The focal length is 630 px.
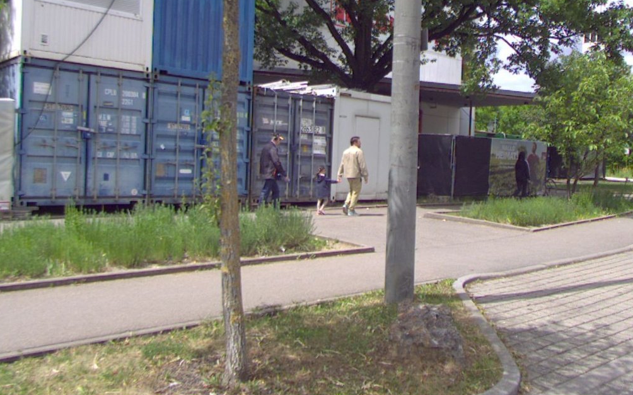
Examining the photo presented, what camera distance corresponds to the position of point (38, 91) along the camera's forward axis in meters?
11.5

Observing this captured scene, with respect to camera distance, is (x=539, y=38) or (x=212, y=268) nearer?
(x=212, y=268)

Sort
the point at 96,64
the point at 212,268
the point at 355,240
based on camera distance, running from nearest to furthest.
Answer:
the point at 212,268 → the point at 355,240 → the point at 96,64

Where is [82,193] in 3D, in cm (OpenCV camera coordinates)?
(-440, -8, 1206)

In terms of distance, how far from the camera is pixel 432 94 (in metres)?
33.8

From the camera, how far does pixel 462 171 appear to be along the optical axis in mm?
18725

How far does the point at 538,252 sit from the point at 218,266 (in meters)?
4.91

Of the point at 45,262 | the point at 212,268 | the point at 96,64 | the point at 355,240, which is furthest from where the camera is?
the point at 96,64

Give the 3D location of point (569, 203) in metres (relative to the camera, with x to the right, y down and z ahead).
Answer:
(6.37, 0.15, 15.48)

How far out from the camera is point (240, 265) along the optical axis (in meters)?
7.50

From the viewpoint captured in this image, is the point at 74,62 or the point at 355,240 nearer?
the point at 355,240

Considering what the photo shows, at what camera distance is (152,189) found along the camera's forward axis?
1296cm

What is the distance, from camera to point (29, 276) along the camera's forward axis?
6351 millimetres

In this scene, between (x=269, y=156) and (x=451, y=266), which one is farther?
(x=269, y=156)

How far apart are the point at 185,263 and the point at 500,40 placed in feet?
53.2

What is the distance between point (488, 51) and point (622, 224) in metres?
6.19

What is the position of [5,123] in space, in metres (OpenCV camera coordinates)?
(-5.39, -1.25, 11.11)

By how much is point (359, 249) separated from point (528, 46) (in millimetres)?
13721

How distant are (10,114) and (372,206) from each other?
8428mm

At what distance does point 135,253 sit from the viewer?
709 cm

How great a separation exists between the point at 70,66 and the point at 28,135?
4.76ft

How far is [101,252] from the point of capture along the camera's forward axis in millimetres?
7320

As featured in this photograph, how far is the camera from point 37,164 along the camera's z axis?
37.9 feet
